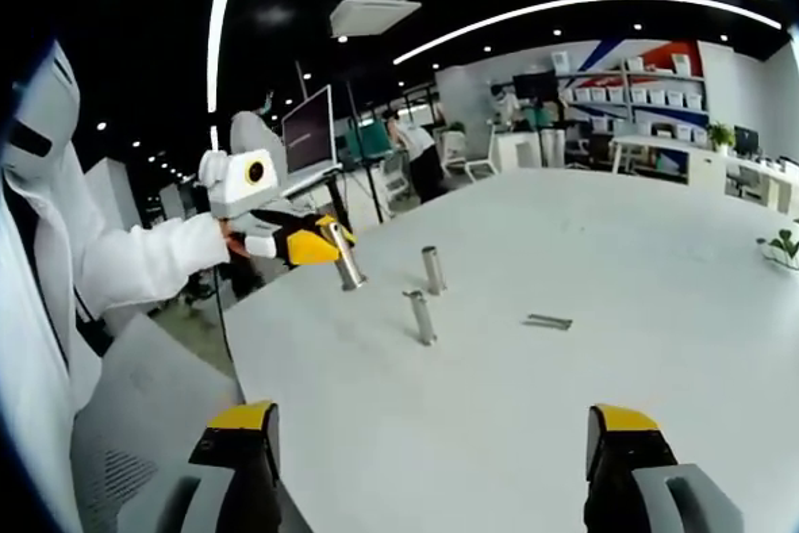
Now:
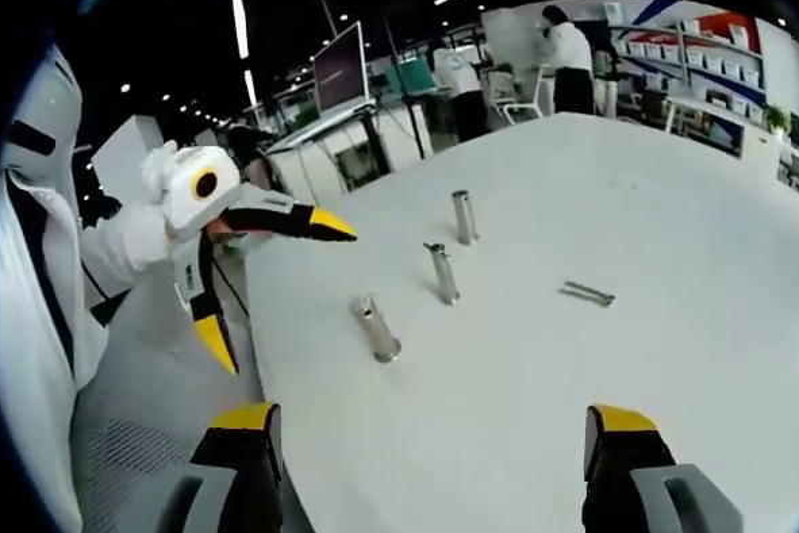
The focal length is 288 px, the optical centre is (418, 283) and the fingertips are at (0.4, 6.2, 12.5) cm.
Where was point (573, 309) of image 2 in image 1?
[537, 338]
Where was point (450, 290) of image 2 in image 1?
[428, 332]
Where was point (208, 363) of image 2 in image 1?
[197, 404]
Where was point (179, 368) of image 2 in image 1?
[171, 407]
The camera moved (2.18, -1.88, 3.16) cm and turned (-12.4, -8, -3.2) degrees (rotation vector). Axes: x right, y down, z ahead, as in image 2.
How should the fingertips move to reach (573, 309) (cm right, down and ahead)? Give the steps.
Match in image 1: (537, 338)
Lens distortion: too large to triangulate
Estimated depth: about 22.8 cm
Right of the camera: about 13.7 cm
Down from the camera: about 2.3 cm
From the fingertips = (right, down, depth) - fingertips = (13.7, 2.3, 22.8) - (0.4, 6.2, 12.5) = (13.3, -3.9, 10.3) cm
Would closing now pinch that exact spot? no
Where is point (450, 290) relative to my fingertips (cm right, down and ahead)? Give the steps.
Match in image 1: (428, 332)
Lens distortion: small
With the camera's turn undone = (428, 332) rotated by (12.4, 8, 3.2) degrees = (467, 271)
Parallax in y = 271 - 290 = -19 px
Pixels from centre = 271 - 283 = -12 px
Depth = (focal length * move down - pixels from centre * move ahead) / parallax = (288 * (-1.88) - (-12) * 3.16) / (-19) = (-541.44 - (-37.92)) / (-19) = -503.52 / (-19) = 26.5 cm
Right of the camera = (x - centre x) * depth / focal length = (450 - 418) * 26.5 / 288 = 2.9 cm
Down from the camera = (y - centre y) * depth / focal length = (290 - 283) * 26.5 / 288 = 0.6 cm
From the fingertips = (right, down, depth) - fingertips = (2.9, 0.6, 26.5) - (0.4, 6.2, 12.5) = (2.5, -5.6, 14.0) cm
Would closing now pinch that exact spot? no
